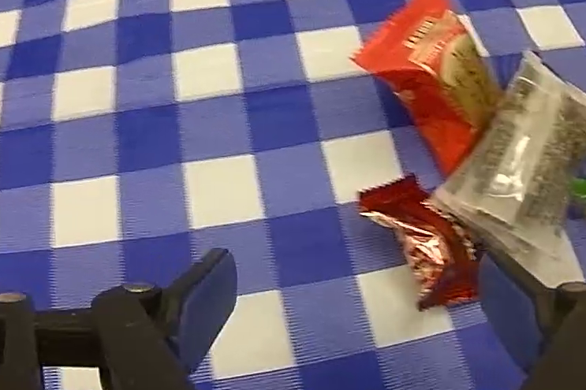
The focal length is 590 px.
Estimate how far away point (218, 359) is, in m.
0.182
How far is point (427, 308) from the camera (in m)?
0.191
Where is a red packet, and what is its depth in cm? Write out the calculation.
Pixel: (423, 50)
Edge pixels: (390, 17), (481, 132)
Span in pixels = sqrt((481 - 390)^2 + (132 - 17)^2) = 147 px
True span: about 5.6 cm
Depth = focal length * true span / span in pixels = 590 * 5.6 / 147 = 22.5 cm
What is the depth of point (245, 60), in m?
0.256
